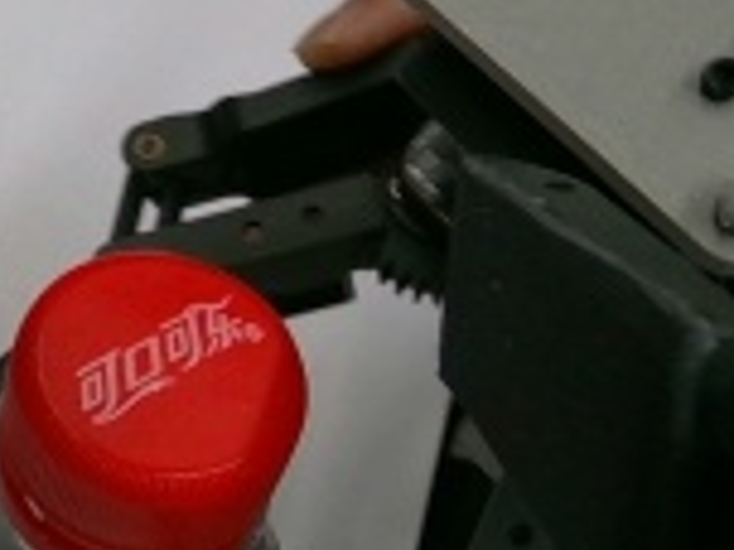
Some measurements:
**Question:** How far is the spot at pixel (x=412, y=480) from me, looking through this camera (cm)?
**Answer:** 33.3

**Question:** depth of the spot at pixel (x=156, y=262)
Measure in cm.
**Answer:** 11.7

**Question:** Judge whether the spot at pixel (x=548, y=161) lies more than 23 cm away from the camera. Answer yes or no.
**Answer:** No

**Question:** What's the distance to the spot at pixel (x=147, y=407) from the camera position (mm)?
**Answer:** 108

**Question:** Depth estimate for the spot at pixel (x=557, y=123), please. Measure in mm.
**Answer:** 118

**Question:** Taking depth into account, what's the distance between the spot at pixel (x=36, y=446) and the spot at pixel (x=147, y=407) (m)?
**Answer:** 0.012

